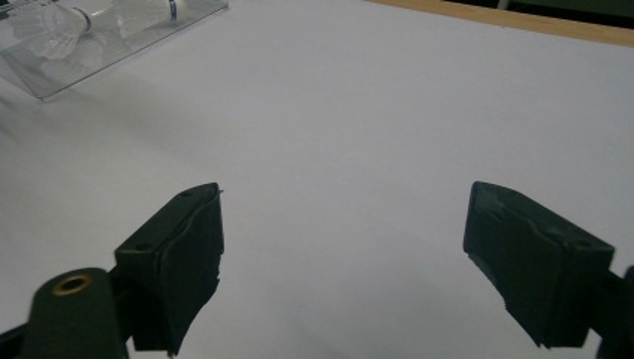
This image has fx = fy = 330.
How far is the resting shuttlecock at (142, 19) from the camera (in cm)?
37.6
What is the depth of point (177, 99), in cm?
28.8
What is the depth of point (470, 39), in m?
0.331
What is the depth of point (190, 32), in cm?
37.6
